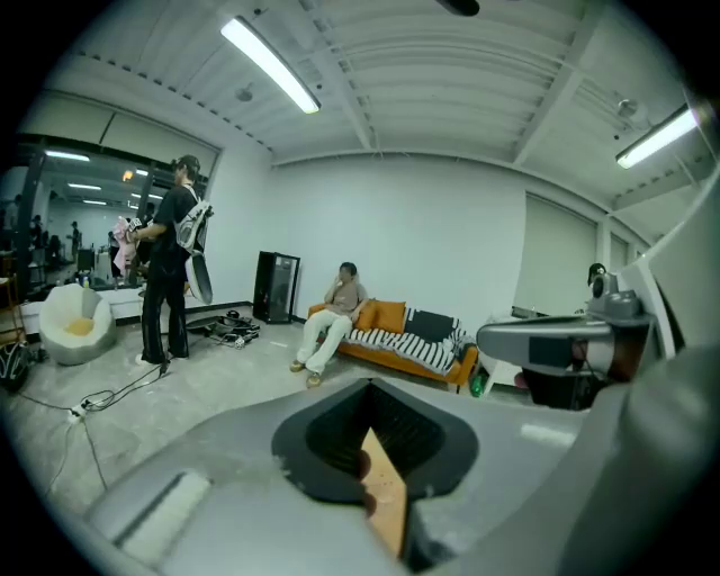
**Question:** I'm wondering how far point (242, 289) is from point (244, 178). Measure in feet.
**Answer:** Looks like 6.1 ft.

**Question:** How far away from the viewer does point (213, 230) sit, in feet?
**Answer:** It's about 6.3 ft away.

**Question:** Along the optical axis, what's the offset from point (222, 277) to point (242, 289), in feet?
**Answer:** by 1.3 ft

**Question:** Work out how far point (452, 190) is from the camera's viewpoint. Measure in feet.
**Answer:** It's roughly 5.7 ft from the lens.

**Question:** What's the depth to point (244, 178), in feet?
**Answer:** Somewhere near 6.8 ft.

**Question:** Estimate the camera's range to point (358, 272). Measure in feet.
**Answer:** It's roughly 7.1 ft from the lens.

